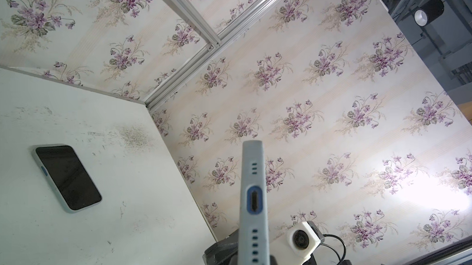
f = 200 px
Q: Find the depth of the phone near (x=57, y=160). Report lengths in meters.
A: about 0.429 meters
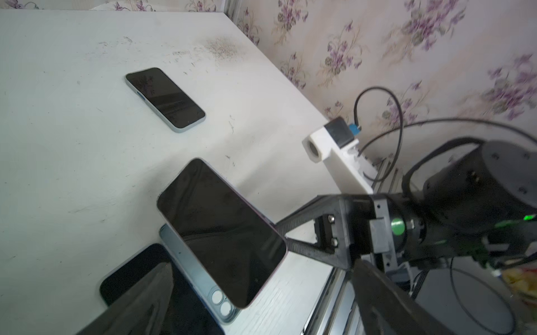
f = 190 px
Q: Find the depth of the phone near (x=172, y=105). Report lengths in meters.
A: about 0.358 meters
